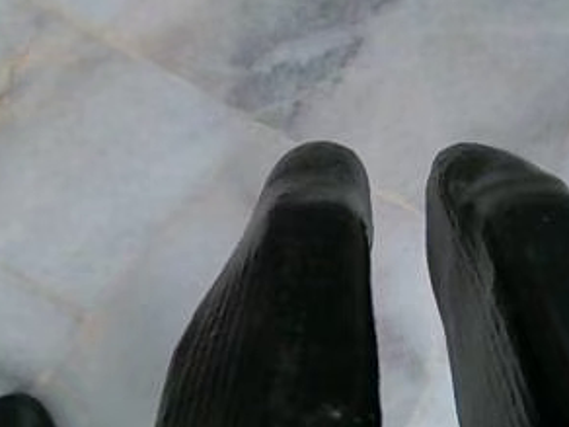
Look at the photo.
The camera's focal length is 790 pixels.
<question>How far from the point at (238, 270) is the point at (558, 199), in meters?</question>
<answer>approx. 0.031 meters</answer>
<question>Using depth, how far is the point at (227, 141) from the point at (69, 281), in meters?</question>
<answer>approx. 0.196 meters</answer>
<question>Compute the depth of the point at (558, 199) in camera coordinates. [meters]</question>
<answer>approx. 0.075 meters</answer>
